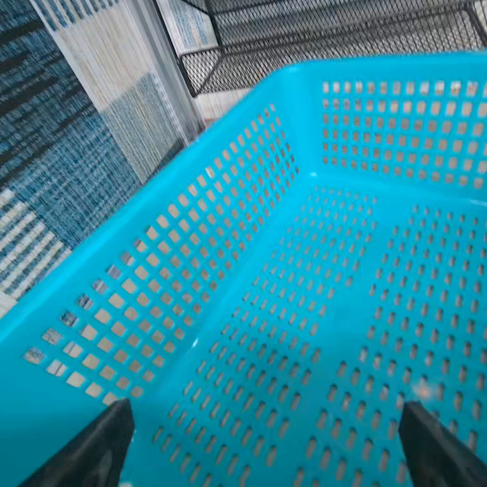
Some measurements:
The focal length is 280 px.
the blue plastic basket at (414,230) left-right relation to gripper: Right
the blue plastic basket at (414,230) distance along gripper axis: 154 millimetres
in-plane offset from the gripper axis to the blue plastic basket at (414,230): 132 millimetres right, 25 millimetres down
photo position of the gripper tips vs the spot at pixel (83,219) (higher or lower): Lower
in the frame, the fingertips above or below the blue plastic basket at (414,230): Below
